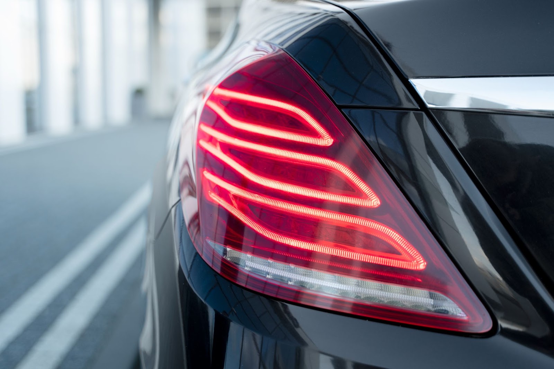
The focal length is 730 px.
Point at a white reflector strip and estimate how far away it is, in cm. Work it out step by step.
Location: (343, 284)
Edge pixels: (210, 242), (465, 315)
Apparent size = √((465 − 210)² + (315 − 242)²) = 265 px
Real size ≈ 32.0 cm
Distance from the camera = focal length × real size ÷ apparent size = 730 × 32.0 ÷ 265 = 88.2 cm
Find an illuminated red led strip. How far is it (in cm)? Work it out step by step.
Location: (321, 214)
Edge pixels: (204, 177), (425, 262)
Apparent size = √((425 − 204)² + (262 − 177)²) = 237 px
Real size ≈ 28.6 cm
Distance from the camera = focal length × real size ÷ apparent size = 730 × 28.6 ÷ 237 = 88.1 cm
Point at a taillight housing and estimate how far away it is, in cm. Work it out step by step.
Location: (312, 206)
Edge pixels: (203, 104), (478, 332)
Apparent size = √((478 − 203)² + (332 − 104)²) = 357 px
Real size ≈ 43.6 cm
Distance from the camera = focal length × real size ÷ apparent size = 730 × 43.6 ÷ 357 = 89.2 cm
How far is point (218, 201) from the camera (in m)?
0.934
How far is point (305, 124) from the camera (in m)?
0.891
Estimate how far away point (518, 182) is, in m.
0.837
